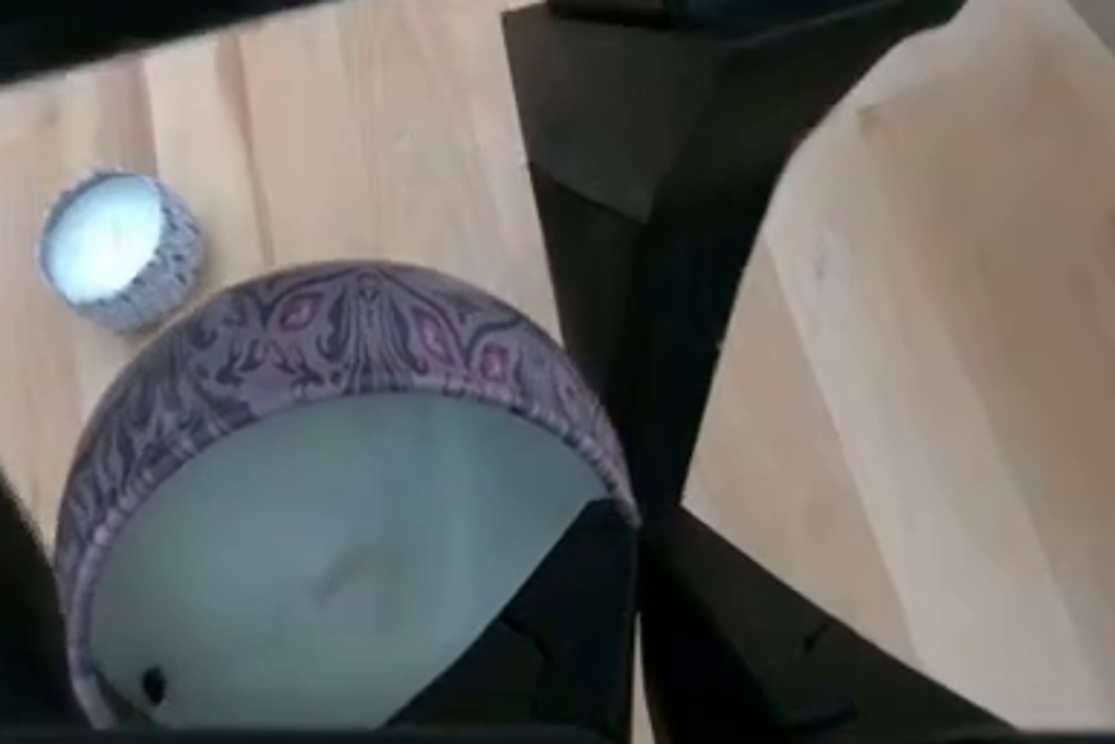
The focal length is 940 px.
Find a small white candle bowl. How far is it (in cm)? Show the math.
Pixel: (120, 235)
Edge pixels: (69, 303), (175, 197)
Span in pixels = √((175 - 69)² + (303 - 197)²) = 150 px
Physical span ≈ 5.8 cm
Depth = focal length · physical span / span in pixels = 940 · 5.8 / 150 = 36.3 cm
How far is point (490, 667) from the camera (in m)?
0.07
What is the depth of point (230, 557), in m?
0.10
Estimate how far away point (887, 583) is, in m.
0.30
